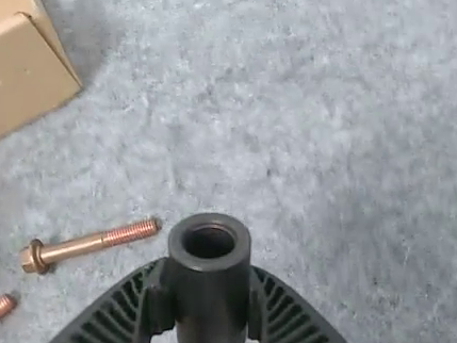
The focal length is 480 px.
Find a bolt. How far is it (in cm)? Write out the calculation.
Pixel: (37, 258)
Edge pixels: (21, 259), (148, 237)
Apparent span = sqrt((148 - 21)**2 + (259 - 237)**2) = 129 px
Actual span ~ 6.8 cm
Distance from the camera = focal length * actual span / apparent span = 480 * 6.8 / 129 = 25.3 cm
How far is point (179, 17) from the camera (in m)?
0.337
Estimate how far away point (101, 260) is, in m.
0.270
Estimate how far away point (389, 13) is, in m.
0.307
